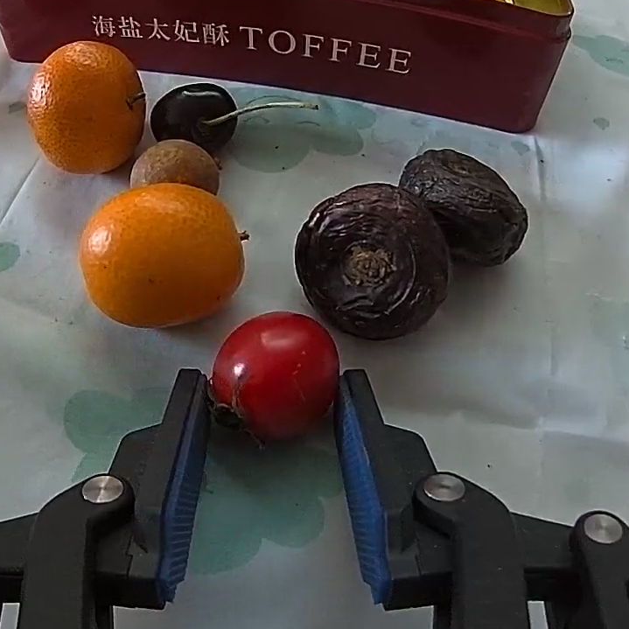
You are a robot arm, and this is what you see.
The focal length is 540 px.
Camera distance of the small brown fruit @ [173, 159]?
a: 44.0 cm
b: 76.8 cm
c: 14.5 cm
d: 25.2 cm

c: 14.5 cm

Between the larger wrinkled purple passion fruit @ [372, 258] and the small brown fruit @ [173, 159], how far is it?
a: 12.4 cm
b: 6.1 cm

b: 6.1 cm

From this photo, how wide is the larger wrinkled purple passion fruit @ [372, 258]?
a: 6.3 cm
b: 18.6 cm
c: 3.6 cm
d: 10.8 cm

c: 3.6 cm

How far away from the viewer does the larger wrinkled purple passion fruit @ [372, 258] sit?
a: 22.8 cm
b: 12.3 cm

b: 12.3 cm

